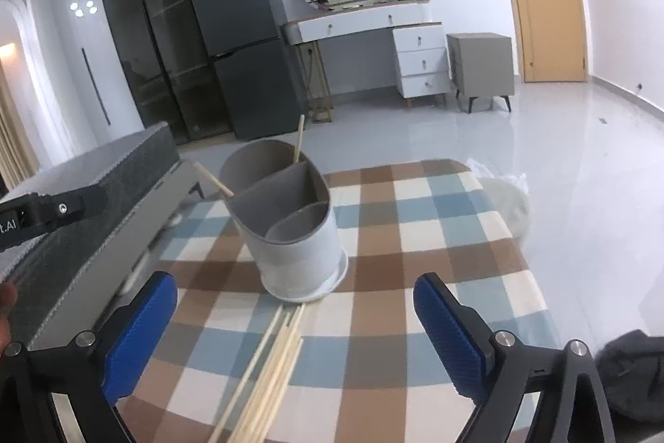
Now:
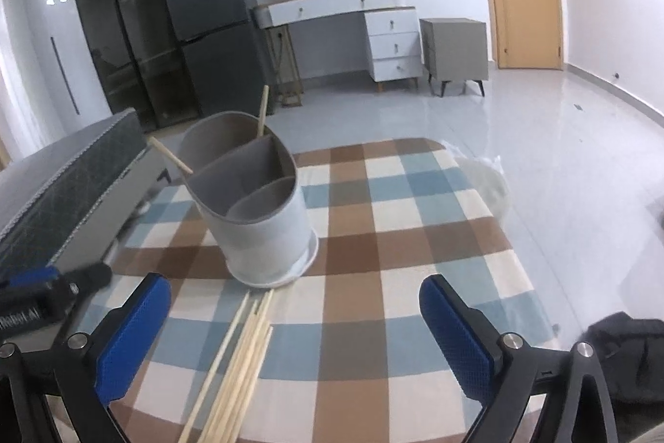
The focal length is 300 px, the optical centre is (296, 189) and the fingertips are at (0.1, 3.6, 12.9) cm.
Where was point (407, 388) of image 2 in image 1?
[424, 397]
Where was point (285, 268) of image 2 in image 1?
[317, 285]
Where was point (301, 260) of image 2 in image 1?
[332, 277]
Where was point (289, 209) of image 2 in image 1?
[322, 231]
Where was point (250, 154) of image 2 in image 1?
[287, 179]
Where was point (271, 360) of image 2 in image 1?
[301, 369]
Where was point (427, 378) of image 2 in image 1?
[443, 388]
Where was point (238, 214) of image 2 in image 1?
[276, 235]
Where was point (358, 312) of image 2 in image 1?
[383, 326]
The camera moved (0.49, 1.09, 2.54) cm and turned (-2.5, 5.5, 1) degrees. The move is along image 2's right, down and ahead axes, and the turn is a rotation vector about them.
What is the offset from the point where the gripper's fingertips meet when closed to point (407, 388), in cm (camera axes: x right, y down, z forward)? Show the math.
Same point in image 1: (424, 397)
Lens distortion: too large to triangulate
Estimated depth ≈ 19.8 cm
Right of the camera ≈ 9.3 cm
Down from the camera ≈ 16.6 cm
Offset = (right, down, depth) - fingertips = (9.3, 16.6, 19.8) - (0.1, 3.6, 12.9) = (9.2, 13.0, 6.9) cm
Would the fingertips close on that exact spot? no
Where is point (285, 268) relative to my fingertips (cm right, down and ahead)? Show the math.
Same point in image 1: (317, 285)
Lens distortion: small
Corrected for the turn = (317, 285) rotated by (2.5, -5.5, -1) degrees = (290, 270)
Disparity in x = 290 - 285 = 5 px, too small to triangulate
Estimated depth ≈ 31.2 cm
Right of the camera ≈ -1.2 cm
Down from the camera ≈ 8.5 cm
Offset = (right, down, depth) - fingertips = (-1.2, 8.5, 31.2) - (0.1, 3.6, 12.9) = (-1.3, 4.9, 18.3) cm
Would the fingertips close on that exact spot? no
